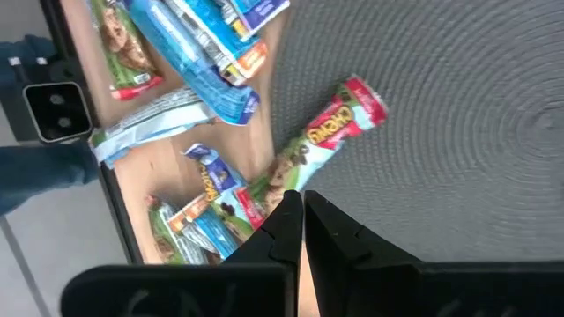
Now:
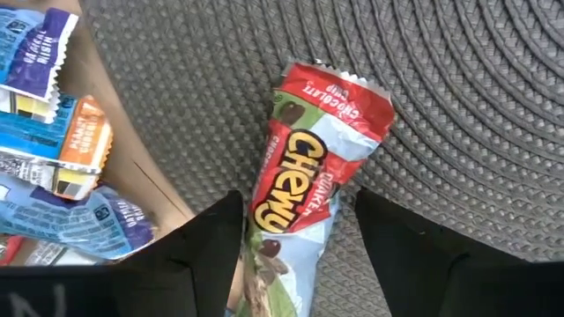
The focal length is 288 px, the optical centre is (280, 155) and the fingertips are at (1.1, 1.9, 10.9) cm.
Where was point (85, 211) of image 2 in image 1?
[238, 93]
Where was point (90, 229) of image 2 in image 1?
[233, 102]
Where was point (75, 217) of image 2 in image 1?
[232, 93]
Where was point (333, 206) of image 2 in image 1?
[339, 146]
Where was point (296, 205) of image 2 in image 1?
[328, 136]
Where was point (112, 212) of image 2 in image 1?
[245, 101]
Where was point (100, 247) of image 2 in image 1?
[228, 113]
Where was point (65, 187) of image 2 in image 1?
[229, 75]
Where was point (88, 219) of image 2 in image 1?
[237, 98]
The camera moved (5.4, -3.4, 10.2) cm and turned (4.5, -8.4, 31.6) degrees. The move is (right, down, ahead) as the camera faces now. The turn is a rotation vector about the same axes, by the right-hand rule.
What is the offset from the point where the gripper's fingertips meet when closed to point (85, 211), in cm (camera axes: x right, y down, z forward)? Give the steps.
Match in image 1: (238, 93)
Lens distortion: small
Corrected for the turn = (238, 93) rotated by (-4.5, 8.4, -31.6) degrees = (259, 135)
Disparity in x = 259 - 85 = 174 px
Pixels from centre = 259 - 280 = -21 px
Depth = (focal length * move right - pixels from centre * move ahead) / disparity = (288 * 5.4 - (-21) * 10.2) / 174 = (1555.2 - (-214.2)) / 174 = 1769.4 / 174 = 10.2 cm
Right of the camera = (x - centre x) * depth / focal length = (85 - 280) * 10.2 / 288 = -6.9 cm
Down from the camera = (y - centre y) * depth / focal length = (211 - 155) * 10.2 / 288 = 2.0 cm
From the fingertips = (right, down, depth) - fingertips = (-6.9, 2.0, 10.2) - (1.1, 1.9, 10.9) = (-8.0, 0.1, -0.7) cm
Would the fingertips close on that exact spot? no
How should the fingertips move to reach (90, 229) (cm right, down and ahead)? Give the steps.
Match in image 1: (233, 102)
Lens distortion: small
Corrected for the turn = (233, 102) rotated by (-4.5, 8.4, -31.6) degrees = (260, 145)
Disparity in x = 260 - 90 = 170 px
Pixels from centre = 260 - 280 = -20 px
Depth = (focal length * move right - pixels from centre * move ahead) / disparity = (288 * 5.4 - (-20) * 10.2) / 170 = (1555.2 - (-204)) / 170 = 1759.2 / 170 = 10.3 cm
Right of the camera = (x - centre x) * depth / focal length = (90 - 280) * 10.3 / 288 = -6.8 cm
Down from the camera = (y - centre y) * depth / focal length = (229 - 155) * 10.3 / 288 = 2.6 cm
From the fingertips = (right, down, depth) - fingertips = (-6.8, 2.6, 10.3) - (1.1, 1.9, 10.9) = (-7.9, 0.7, -0.6) cm
Would the fingertips close on that exact spot? no
